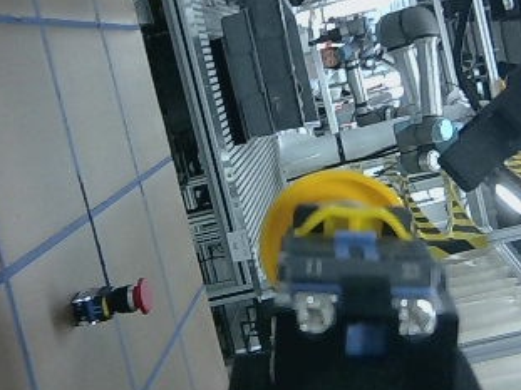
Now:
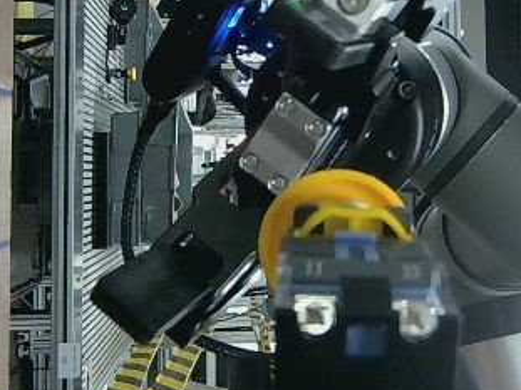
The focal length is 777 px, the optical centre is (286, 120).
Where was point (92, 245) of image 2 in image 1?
[233, 142]
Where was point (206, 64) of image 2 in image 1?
moved
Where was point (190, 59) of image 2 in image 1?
moved
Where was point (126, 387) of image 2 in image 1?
hidden
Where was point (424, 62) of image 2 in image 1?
moved
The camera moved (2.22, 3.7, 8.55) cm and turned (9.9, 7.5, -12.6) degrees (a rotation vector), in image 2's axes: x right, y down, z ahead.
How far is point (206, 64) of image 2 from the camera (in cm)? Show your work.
In image 1: it moved, so can't triangulate
Depth by eye: about 30.0 cm
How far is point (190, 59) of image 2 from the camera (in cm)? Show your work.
In image 1: it moved, so can't triangulate
Depth by eye: about 30.1 cm
